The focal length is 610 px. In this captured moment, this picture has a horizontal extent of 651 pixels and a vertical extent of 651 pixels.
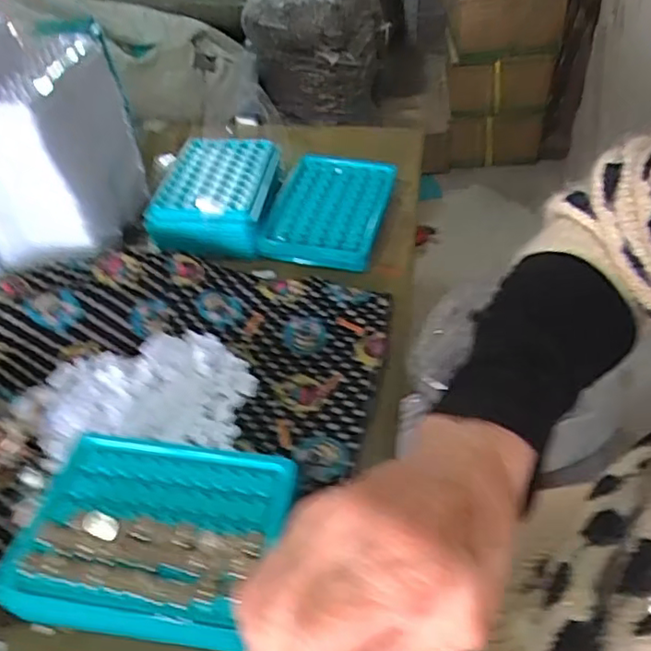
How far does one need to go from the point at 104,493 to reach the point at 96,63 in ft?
1.16

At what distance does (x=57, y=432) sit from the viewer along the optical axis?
0.41m

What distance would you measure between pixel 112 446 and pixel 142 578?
0.09 metres

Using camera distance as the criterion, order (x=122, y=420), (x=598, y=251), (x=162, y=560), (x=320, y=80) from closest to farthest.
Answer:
1. (x=162, y=560)
2. (x=598, y=251)
3. (x=122, y=420)
4. (x=320, y=80)

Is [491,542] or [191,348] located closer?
[491,542]

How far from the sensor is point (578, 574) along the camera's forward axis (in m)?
0.35

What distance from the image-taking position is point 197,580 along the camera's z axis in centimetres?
30.4

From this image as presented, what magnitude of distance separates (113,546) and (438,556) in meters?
0.18

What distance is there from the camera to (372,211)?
21.30 inches

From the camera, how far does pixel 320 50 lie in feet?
5.43

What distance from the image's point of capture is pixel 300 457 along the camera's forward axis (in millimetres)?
386

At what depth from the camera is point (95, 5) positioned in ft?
6.26

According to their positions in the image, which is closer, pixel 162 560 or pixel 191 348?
pixel 162 560

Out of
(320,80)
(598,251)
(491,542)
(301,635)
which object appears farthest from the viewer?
(320,80)

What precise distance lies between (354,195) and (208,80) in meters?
1.30

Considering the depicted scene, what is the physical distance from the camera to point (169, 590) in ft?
0.99

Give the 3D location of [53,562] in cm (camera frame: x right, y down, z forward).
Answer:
(-13.5, 11.7, 31.4)

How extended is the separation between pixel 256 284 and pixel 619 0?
130.7 cm

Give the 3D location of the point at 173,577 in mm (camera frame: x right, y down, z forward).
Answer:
(-74, 121, 306)

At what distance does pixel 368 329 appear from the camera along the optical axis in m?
0.46

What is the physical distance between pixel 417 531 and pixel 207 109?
63.79 inches

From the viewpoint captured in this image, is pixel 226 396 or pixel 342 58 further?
pixel 342 58

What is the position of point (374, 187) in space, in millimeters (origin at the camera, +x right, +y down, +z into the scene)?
(46, -129, 563)
